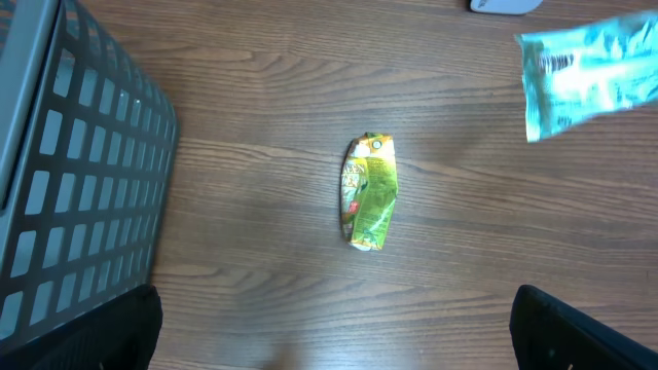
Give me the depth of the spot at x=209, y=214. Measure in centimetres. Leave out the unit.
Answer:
43.0
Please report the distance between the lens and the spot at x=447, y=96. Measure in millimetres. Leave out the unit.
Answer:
444
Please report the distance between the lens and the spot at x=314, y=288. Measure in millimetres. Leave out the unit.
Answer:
429
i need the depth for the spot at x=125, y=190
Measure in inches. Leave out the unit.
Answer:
12.0
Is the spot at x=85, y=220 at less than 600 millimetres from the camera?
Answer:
yes
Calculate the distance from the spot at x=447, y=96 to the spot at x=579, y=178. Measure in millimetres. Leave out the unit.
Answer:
209
